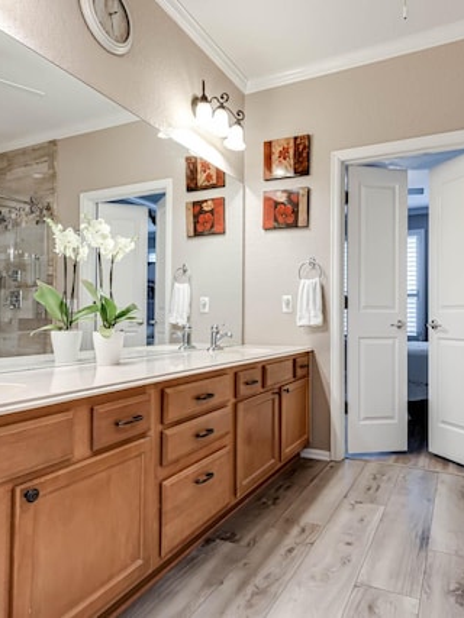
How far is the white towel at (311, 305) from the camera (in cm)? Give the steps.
Endpoints: (308, 278), (310, 326)
True span: about 33.1 cm
Apparent span = sqrt((310 - 308)^2 + (326 - 278)^2) = 48 px
Focal length: about 420 px
Distance from the camera = focal length * true span / apparent span = 420 * 33.1 / 48 = 289.6 cm
